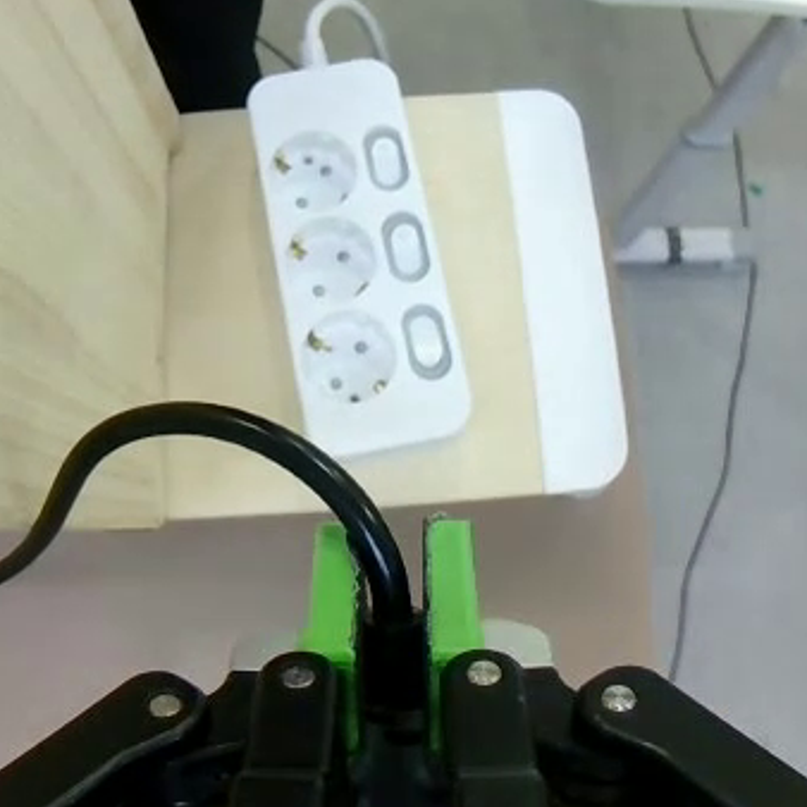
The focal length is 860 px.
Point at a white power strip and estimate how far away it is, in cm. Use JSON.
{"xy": [383, 383], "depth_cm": 34.6}
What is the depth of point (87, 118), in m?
0.274
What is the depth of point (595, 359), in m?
0.389
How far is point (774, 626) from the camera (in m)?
1.275
